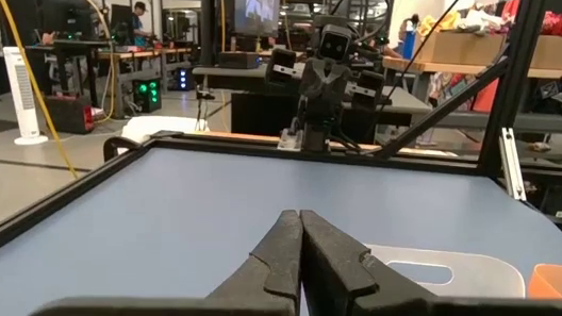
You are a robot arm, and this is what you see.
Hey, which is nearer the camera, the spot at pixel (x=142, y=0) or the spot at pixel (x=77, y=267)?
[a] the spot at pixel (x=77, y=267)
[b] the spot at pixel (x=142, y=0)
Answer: a
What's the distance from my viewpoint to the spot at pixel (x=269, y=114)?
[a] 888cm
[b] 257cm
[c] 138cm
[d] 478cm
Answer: c
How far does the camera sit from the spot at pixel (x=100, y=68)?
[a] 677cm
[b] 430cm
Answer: b
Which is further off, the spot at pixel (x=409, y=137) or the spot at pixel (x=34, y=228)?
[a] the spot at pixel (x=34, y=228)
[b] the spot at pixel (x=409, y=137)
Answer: b
